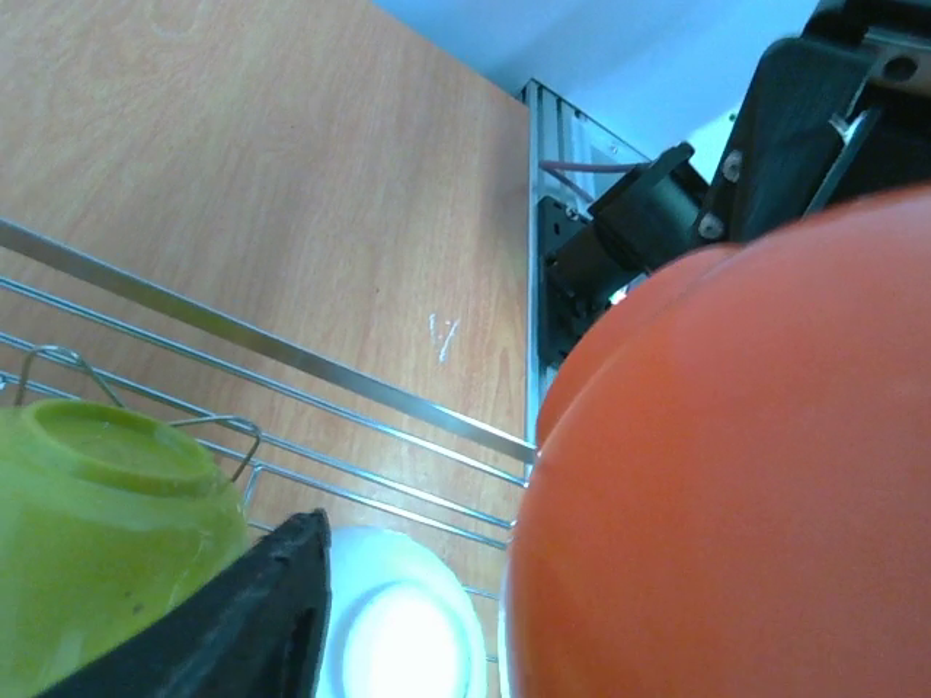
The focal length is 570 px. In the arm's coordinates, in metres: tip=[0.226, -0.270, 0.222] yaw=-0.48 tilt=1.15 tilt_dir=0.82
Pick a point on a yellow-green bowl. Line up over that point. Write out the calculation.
Yellow-green bowl: pixel (121, 515)
Spot straight below the gripper: (208, 665)
Error right in the image: about -0.053 m
Error up in the image: about 0.021 m
Image right, in the arm's axes = (cos(yaw), sin(yaw)) = (cos(-0.48), sin(-0.48)) = (0.887, -0.462)
Image up, in the arm's axes = (-sin(yaw), cos(yaw)) = (0.462, 0.887)
Move = error right * image right + error up * image up = -0.053 * (0.887, -0.462) + 0.021 * (0.462, 0.887) = (-0.037, 0.043) m
New position = tip + move = (0.226, -0.270) + (-0.037, 0.043) = (0.189, -0.227) m
Length of the move = sqrt((-0.037)^2 + 0.043^2) = 0.057 m
Lined up already (within 0.02 m)? 0.057 >= 0.02, so no
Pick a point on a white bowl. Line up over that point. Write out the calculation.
White bowl: pixel (405, 639)
Spot straight below the gripper: (208, 665)
Error right in the image: about 0.047 m
Error up in the image: about 0.004 m
Image right, in the arm's axes = (cos(yaw), sin(yaw)) = (cos(-0.48), sin(-0.48)) = (0.887, -0.462)
Image up, in the arm's axes = (-sin(yaw), cos(yaw)) = (0.462, 0.887)
Move = error right * image right + error up * image up = 0.047 * (0.887, -0.462) + 0.004 * (0.462, 0.887) = (0.044, -0.018) m
New position = tip + move = (0.226, -0.270) + (0.044, -0.018) = (0.270, -0.288) m
Length of the move = sqrt(0.044^2 + (-0.018)^2) = 0.048 m
Lined up already (within 0.02 m)? 0.048 >= 0.02, so no
